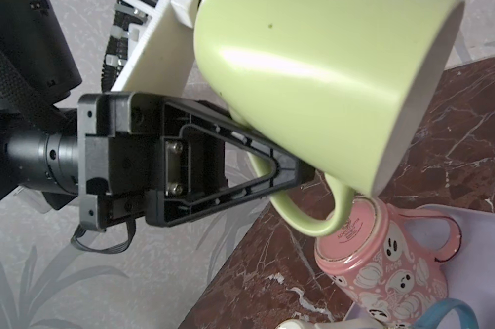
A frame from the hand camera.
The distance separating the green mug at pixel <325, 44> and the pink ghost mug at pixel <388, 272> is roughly twenty-four centimetres.
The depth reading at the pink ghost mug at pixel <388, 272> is thirty centimetres.
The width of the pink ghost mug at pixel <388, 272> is thirteen centimetres.
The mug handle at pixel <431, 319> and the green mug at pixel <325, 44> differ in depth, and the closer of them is the green mug.
